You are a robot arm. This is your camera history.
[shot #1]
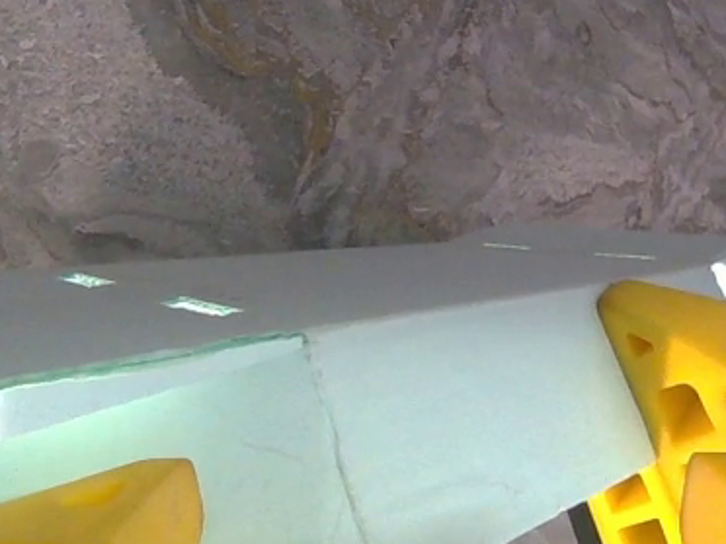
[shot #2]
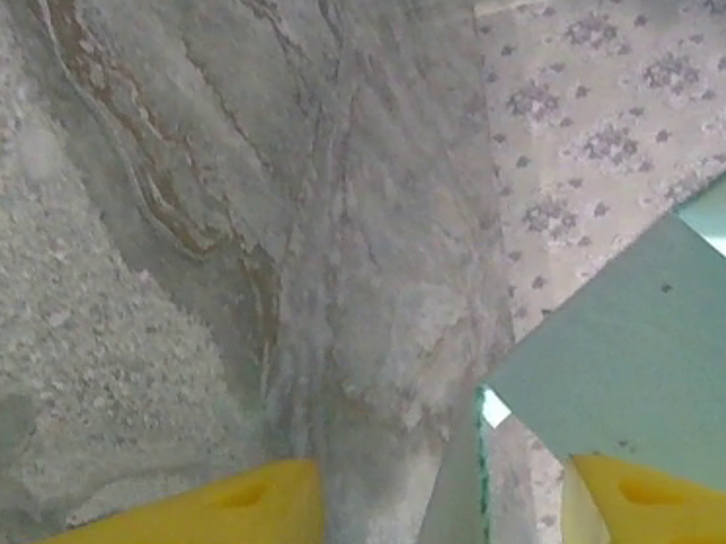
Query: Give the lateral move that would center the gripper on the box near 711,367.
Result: 4.5 centimetres to the right
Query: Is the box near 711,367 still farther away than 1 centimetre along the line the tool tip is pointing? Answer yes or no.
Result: yes
